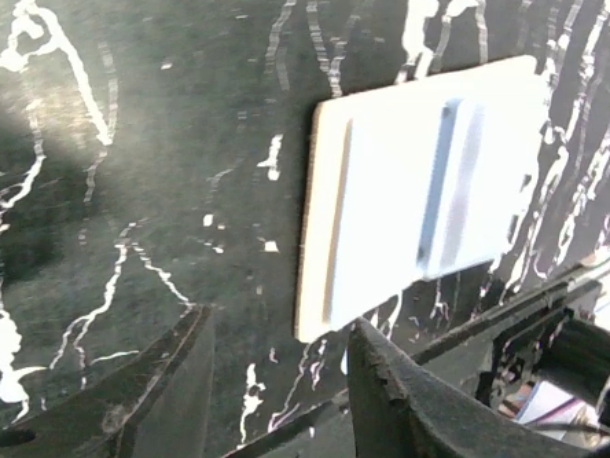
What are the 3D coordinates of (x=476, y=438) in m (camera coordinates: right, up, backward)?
(0.021, -0.025, -0.071)

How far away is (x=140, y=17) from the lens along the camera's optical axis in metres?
0.152

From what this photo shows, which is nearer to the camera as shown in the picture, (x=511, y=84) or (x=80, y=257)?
(x=80, y=257)

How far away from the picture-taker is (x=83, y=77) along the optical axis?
0.147 m

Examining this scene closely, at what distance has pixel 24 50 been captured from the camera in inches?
5.30

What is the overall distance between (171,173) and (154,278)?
0.035 m

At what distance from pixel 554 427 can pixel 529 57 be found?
395 mm

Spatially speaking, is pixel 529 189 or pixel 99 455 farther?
pixel 529 189

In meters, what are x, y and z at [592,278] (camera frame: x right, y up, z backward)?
(0.273, -0.047, -0.570)

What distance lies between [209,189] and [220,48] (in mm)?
43

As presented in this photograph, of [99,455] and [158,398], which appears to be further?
[158,398]

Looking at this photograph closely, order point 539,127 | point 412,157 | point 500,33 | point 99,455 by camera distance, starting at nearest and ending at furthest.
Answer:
point 99,455, point 412,157, point 500,33, point 539,127

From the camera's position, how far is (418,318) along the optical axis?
1.101ft

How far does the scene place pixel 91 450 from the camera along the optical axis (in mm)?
61

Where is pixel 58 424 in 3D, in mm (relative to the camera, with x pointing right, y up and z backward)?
(-32, -26, -76)

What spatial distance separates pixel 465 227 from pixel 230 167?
15.1 centimetres

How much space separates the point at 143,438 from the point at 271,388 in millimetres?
187

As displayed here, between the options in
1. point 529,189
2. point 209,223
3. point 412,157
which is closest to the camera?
point 209,223

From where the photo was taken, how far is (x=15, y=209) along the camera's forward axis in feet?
0.482

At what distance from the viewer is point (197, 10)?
164 mm

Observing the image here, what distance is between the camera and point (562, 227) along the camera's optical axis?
45.3 centimetres

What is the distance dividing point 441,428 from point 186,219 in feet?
0.421

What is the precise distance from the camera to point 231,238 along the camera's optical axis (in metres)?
0.205
